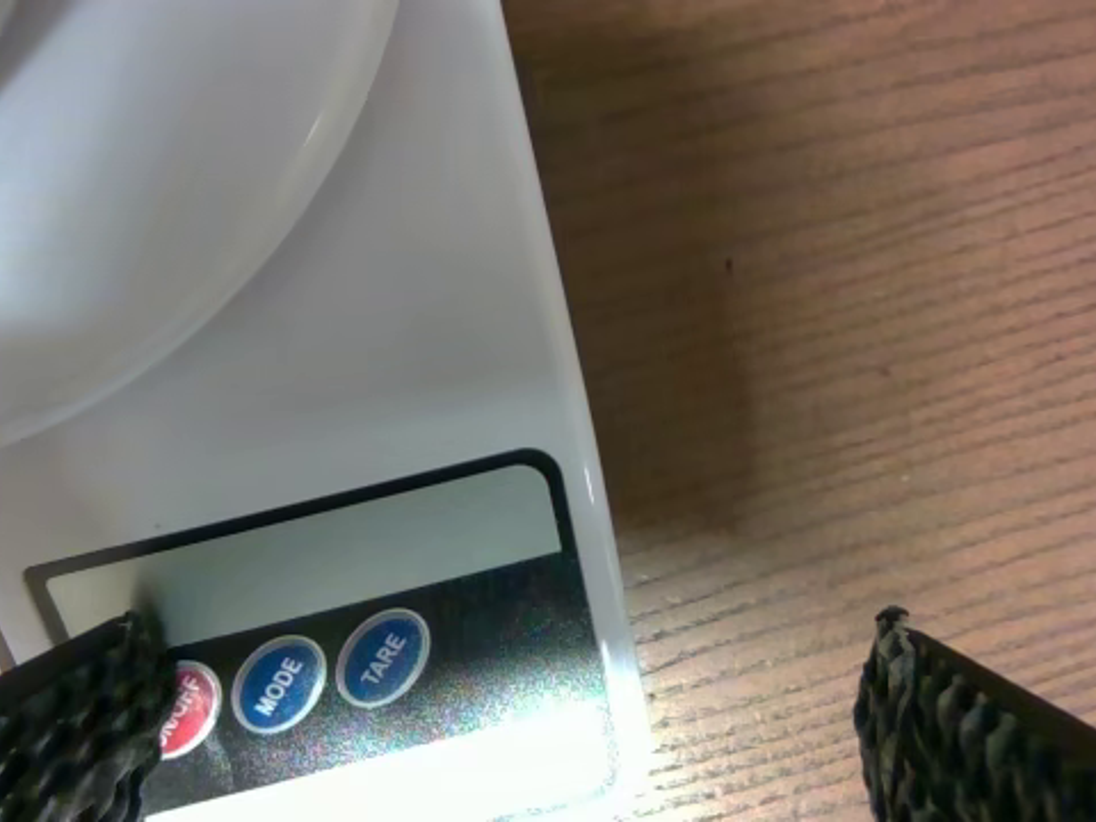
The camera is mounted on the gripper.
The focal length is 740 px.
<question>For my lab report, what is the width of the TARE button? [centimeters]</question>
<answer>1.5</answer>
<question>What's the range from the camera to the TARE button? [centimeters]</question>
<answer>9.9</answer>
